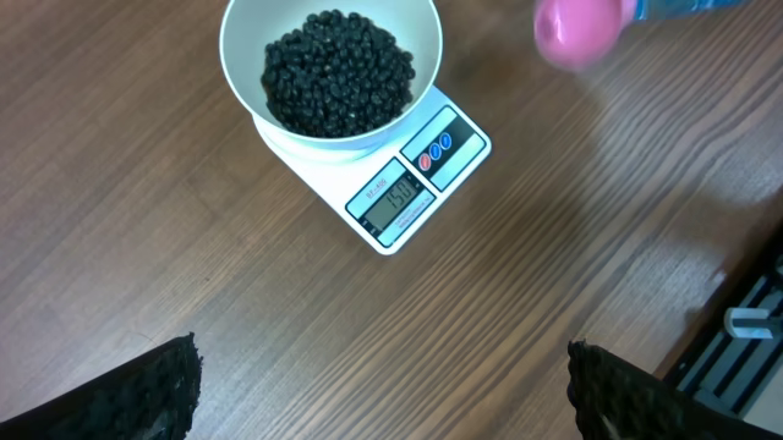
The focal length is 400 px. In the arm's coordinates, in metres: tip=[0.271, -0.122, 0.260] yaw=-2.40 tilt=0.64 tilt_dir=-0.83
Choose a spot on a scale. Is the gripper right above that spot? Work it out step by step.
Scale: pixel (384, 185)
Going straight down, the gripper lands at: (389, 311)
Offset right in the picture ≈ -0.005 m
Offset up in the picture ≈ 0.113 m
Picture right, in the arm's axes = (cos(yaw), sin(yaw)) = (cos(-2.40), sin(-2.40)) = (-0.737, -0.675)
Picture up, in the arm's axes = (-sin(yaw), cos(yaw)) = (0.675, -0.737)
Move = offset right * picture right + offset up * picture up = -0.005 * (-0.737, -0.675) + 0.113 * (0.675, -0.737) = (0.080, -0.080) m
Target = tip + move = (0.271, -0.122) + (0.080, -0.080) = (0.351, -0.202) m
Distance to move = sqrt(0.080^2 + (-0.080)^2) = 0.113 m
Lined up (within 0.02 m)? 0.113 >= 0.02, so no
